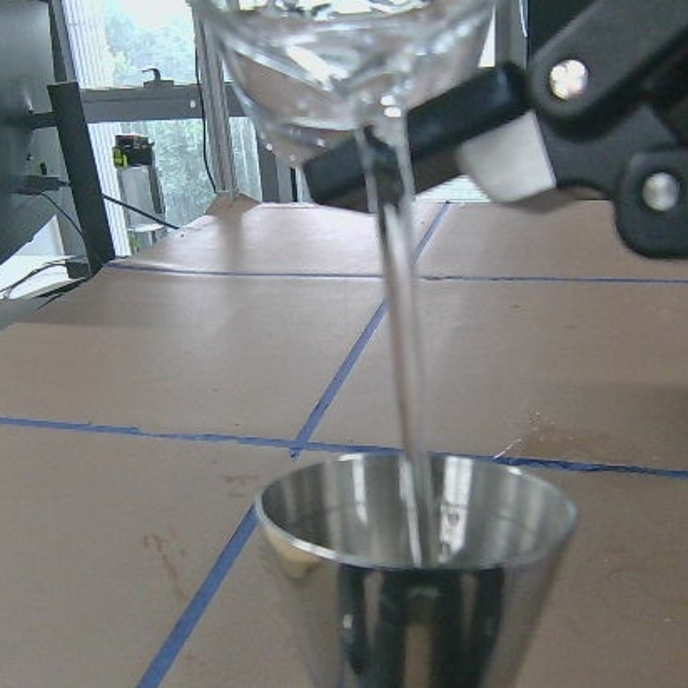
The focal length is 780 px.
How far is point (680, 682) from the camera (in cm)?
35.2
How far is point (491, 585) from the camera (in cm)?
14.1
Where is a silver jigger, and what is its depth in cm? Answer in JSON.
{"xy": [411, 648], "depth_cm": 14.3}
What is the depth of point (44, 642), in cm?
40.2
